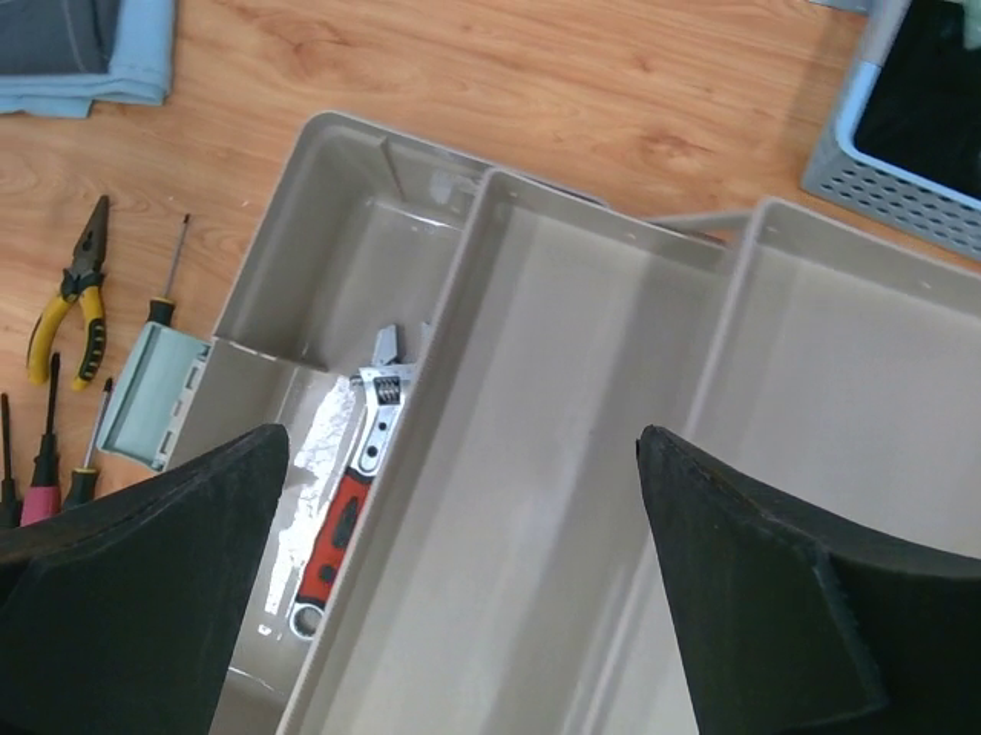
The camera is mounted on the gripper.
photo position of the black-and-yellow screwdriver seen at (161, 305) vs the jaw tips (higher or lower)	higher
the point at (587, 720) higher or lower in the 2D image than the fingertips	lower
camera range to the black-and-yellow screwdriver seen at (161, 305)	47.1 centimeters
